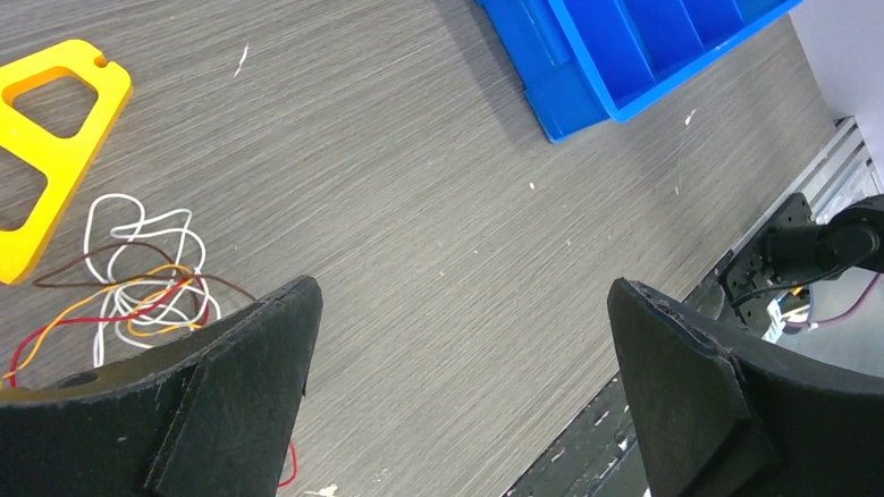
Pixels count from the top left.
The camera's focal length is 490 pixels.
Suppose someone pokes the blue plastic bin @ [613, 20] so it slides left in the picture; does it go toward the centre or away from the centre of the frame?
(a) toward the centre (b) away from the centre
(a)
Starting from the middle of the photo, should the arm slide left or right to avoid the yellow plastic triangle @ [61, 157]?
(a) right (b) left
(a)
